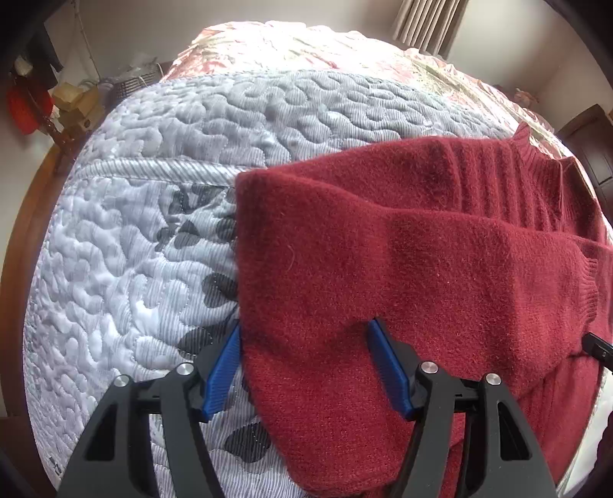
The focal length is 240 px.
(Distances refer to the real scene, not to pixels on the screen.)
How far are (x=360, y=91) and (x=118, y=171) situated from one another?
0.696 ft

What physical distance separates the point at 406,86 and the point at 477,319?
0.22 m

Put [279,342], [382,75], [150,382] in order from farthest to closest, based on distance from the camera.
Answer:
[382,75], [279,342], [150,382]

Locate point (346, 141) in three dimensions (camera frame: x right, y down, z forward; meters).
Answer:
(0.029, -0.085, 0.150)

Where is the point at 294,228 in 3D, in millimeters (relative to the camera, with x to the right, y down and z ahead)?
(-5, -15, 110)

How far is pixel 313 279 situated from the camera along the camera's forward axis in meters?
0.11

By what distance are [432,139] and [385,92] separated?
7.7 cm

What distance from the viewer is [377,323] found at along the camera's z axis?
104 mm

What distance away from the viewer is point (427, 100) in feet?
0.53

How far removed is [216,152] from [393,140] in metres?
0.13

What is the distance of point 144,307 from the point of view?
0.358ft

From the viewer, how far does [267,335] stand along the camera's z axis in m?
0.11

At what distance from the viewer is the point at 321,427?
0.308 ft

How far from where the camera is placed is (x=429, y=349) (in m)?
0.11

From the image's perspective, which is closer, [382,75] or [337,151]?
[337,151]

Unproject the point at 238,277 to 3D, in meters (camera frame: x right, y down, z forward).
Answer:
(-0.034, 0.009, 0.115)

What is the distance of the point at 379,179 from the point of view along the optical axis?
0.13 meters

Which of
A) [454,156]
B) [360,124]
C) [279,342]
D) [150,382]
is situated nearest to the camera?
[150,382]

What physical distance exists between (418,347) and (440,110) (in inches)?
7.87

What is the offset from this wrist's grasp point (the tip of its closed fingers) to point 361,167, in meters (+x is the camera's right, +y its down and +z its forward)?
(0.035, -0.092, 0.003)

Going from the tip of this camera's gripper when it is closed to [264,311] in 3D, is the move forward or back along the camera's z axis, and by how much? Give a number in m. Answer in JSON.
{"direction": "back", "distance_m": 0.022}

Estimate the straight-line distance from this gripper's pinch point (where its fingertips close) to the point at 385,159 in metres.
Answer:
0.11

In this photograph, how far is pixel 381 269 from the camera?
11.7 centimetres

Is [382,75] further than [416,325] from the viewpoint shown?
Yes

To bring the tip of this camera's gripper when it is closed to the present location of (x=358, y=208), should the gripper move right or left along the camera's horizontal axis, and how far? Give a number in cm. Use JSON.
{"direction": "right", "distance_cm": 2.8}

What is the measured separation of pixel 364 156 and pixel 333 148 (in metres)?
0.03

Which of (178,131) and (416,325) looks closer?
(416,325)
